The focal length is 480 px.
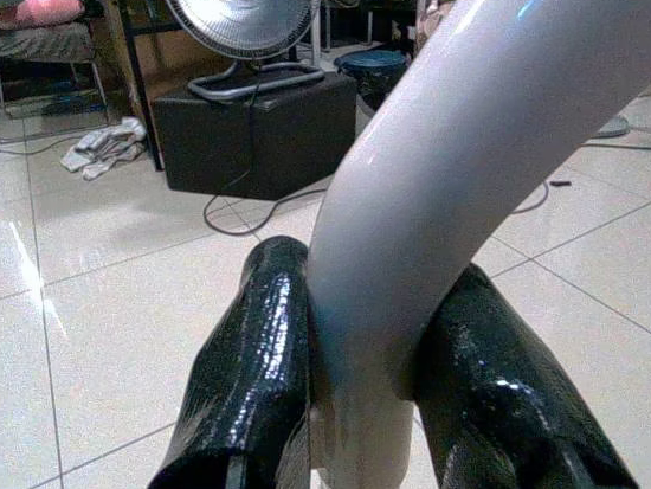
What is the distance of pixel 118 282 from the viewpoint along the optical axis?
110.5cm

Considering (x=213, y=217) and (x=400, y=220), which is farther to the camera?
(x=213, y=217)

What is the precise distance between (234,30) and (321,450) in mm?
1308

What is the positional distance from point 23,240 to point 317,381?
143.0 centimetres

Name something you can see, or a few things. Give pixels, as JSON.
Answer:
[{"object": "black box", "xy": [258, 122]}]

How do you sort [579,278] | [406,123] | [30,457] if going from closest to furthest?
[406,123]
[30,457]
[579,278]

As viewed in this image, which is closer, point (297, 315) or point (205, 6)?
point (297, 315)

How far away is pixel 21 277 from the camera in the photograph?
113.1cm

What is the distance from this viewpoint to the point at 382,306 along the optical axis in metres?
0.066

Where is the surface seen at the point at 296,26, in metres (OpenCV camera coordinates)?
(-0.082, -0.605, 1.306)

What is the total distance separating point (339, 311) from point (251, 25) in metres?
1.336

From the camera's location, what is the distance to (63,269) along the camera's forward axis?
1154mm

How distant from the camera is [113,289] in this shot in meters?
1.086

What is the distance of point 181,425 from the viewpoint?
0.061 metres

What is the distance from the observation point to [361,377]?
0.244 feet

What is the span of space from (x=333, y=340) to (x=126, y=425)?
85.6cm

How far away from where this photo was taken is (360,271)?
0.065 m

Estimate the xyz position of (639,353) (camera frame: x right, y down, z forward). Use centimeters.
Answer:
(57.0, 19.7, 89.3)
